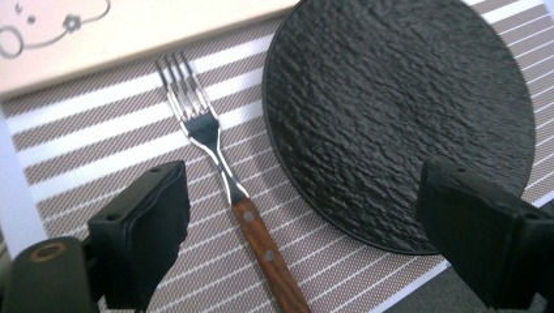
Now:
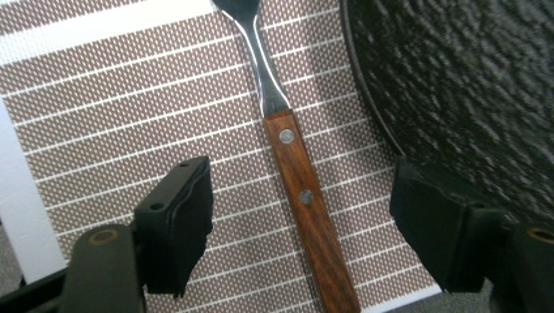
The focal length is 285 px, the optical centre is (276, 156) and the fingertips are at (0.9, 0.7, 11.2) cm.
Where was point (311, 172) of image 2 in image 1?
[269, 239]
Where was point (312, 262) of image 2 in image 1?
[282, 305]
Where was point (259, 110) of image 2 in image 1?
[228, 201]
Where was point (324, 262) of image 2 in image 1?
[290, 303]
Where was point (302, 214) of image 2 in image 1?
[268, 269]
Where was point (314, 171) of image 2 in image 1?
[272, 238]
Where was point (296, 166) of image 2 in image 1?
[258, 235]
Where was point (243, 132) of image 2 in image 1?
[219, 218]
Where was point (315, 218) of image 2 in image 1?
[278, 270]
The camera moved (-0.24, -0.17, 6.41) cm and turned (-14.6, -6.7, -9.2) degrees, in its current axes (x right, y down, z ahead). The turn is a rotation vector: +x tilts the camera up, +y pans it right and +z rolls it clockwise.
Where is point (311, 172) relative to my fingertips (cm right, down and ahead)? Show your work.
Match in image 1: (269, 239)
Lens distortion: small
Without the rotation = (269, 239) rotated by (14.6, 6.7, 9.2) degrees = (295, 165)
Shift in x = 295 − 311 = -16 px
Pixels from centre = 295 − 276 = 19 px
Depth = (focal length × move right − pixels from centre × move ahead) ÷ shift = (285 × (-0.24) − 19 × 6.41) ÷ (-16) = (-68.4 − 121.79) ÷ (-16) = -190.19 ÷ (-16) = 11.9 cm
Right of the camera = (x − centre x) × depth ÷ focal length = (311 − 276) × 11.9 ÷ 285 = 1.5 cm
Down from the camera = (y − centre y) × depth ÷ focal length = (172 − 156) × 11.9 ÷ 285 = 0.7 cm
Offset = (right, down, depth) − fingertips = (1.5, 0.7, 11.9) − (0.9, 0.7, 11.2) = (0.6, 0.0, 0.7) cm
If I closed now, would that point be between the fingertips? maybe
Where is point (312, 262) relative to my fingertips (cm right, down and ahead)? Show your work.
Match in image 1: (282, 305)
Lens distortion: small
Without the rotation = (282, 305) rotated by (14.6, 6.7, 9.2) degrees = (297, 224)
Shift in y = 224 − 262 = -38 px
Pixels from centre = 224 − 156 = 68 px
Depth = (focal length × move down − pixels from centre × move ahead) ÷ shift = (285 × (-0.17) − 68 × 6.41) ÷ (-38) = (-48.45 − 435.88) ÷ (-38) = -484.33 ÷ (-38) = 12.7 cm
Right of the camera = (x − centre x) × depth ÷ focal length = (312 − 276) × 12.7 ÷ 285 = 1.6 cm
Down from the camera = (y − centre y) × depth ÷ focal length = (262 − 156) × 12.7 ÷ 285 = 4.7 cm
Offset = (right, down, depth) − fingertips = (1.6, 4.7, 12.7) − (0.9, 0.7, 11.2) = (0.7, 4.0, 1.5) cm
If I closed now, would that point be between the fingertips? no
